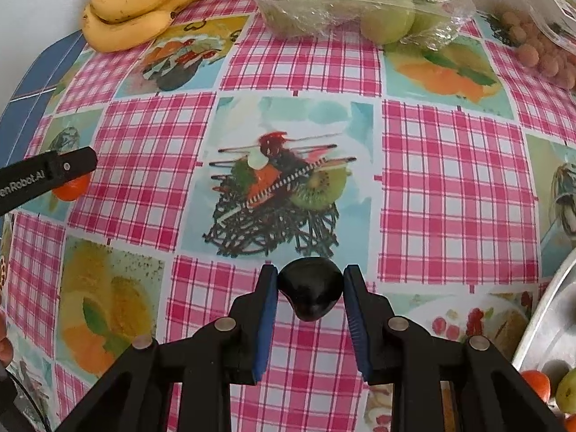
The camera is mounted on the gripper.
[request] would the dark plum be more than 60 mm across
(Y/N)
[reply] N.
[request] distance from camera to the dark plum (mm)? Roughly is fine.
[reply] The dark plum sits about 106 mm away.
